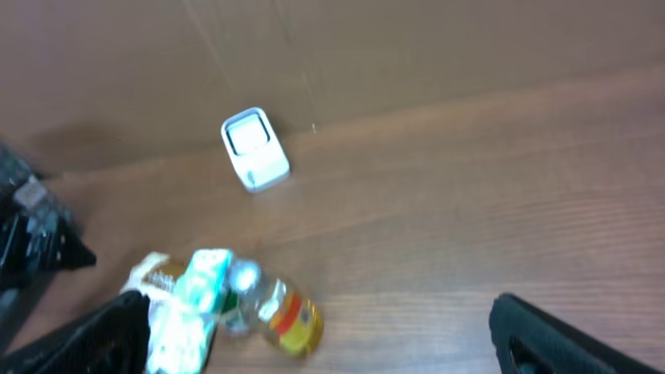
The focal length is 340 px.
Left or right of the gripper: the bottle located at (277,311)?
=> Left
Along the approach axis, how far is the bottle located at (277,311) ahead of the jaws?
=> 17.2 centimeters
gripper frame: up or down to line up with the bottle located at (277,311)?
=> Down
